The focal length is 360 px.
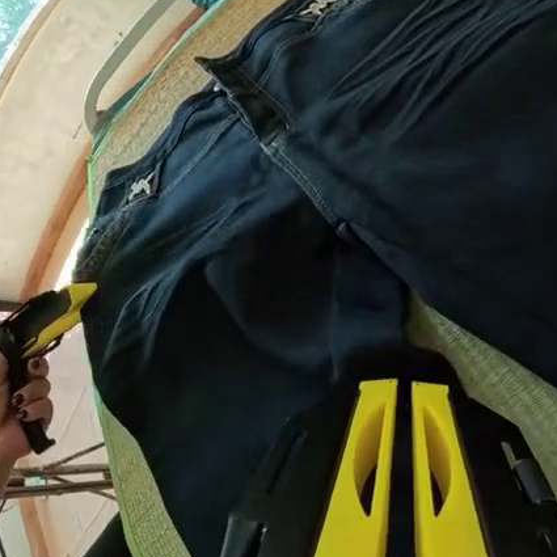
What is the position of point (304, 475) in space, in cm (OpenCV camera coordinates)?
(0.4, 4.5, 7.6)

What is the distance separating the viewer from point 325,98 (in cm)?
23.9

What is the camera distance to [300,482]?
74 mm

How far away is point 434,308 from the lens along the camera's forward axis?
14.6 cm

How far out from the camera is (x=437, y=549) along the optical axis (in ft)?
0.165

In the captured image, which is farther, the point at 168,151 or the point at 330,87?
the point at 168,151

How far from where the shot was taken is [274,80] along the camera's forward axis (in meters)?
0.282

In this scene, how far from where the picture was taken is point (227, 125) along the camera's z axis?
31.2 cm

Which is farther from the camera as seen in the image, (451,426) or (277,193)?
(277,193)

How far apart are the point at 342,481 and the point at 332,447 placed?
0.038 ft

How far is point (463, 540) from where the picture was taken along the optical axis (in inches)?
1.98

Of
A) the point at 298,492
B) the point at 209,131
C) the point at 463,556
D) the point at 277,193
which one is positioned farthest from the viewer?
the point at 209,131

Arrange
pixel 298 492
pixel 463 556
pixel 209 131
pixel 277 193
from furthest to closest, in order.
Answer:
pixel 209 131, pixel 277 193, pixel 298 492, pixel 463 556

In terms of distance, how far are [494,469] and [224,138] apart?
0.997 ft

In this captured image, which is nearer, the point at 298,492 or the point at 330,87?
the point at 298,492

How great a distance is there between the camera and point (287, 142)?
0.796 feet

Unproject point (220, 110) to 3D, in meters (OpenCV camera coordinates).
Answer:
(-0.058, -0.150, 0.327)

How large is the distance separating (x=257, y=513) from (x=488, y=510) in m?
0.051

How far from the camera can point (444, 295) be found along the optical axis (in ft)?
0.475

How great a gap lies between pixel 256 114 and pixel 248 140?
0.067 feet

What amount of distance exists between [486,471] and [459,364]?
7.1 cm

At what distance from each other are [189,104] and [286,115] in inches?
6.36

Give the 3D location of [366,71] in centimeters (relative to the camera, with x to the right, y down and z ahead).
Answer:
(4.6, -13.9, 22.7)
